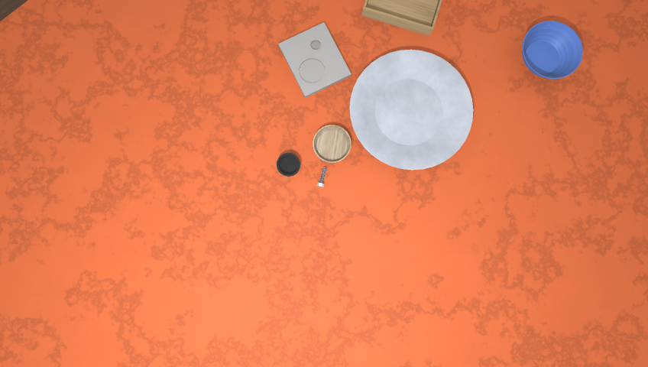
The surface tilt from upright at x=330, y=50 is 90°.
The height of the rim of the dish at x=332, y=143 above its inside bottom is 0.4 in.
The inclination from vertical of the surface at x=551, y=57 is 90°.
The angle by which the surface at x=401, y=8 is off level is 0°.
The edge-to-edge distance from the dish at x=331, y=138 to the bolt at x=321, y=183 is 0.3 in.
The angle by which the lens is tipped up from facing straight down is 6°.
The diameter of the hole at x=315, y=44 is 0.6 in.
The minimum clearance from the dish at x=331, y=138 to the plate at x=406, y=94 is 0.4 in.
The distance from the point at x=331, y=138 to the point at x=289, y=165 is 3.0 in.
